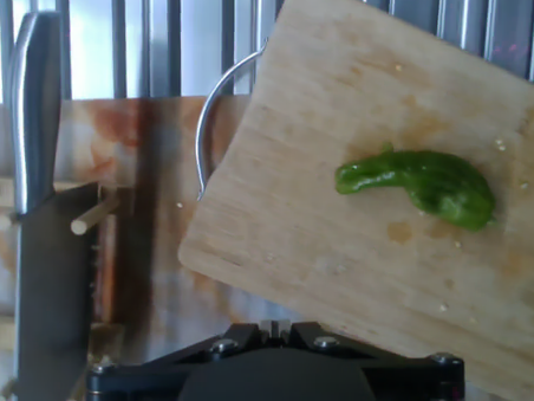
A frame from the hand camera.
How far does the board lie from the point of view of this shot? Answer: About 429 millimeters from the camera.
Next: overall length of the handle seen at (x=34, y=97). Answer: About 112 millimeters.
